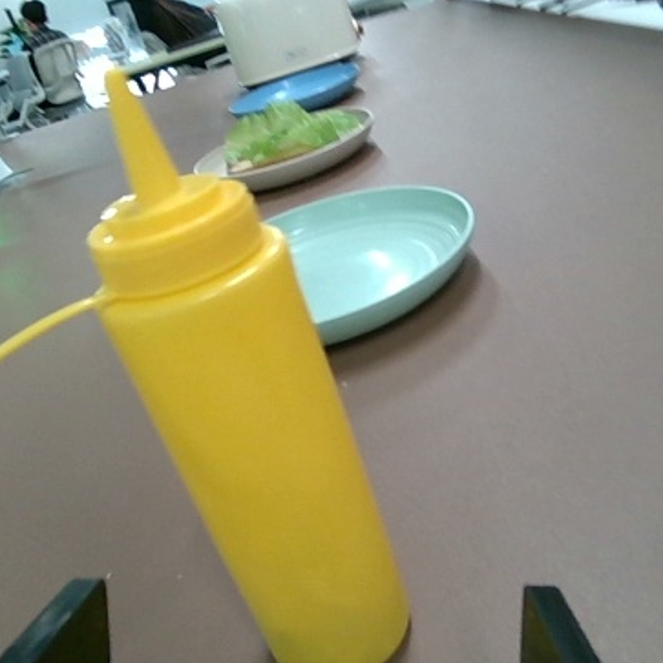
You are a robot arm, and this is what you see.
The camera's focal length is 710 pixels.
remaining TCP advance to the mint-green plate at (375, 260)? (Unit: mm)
about 312 mm
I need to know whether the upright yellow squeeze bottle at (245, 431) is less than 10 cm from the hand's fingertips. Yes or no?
yes
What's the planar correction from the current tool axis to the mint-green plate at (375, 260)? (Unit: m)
0.019 m right; 0.078 m up
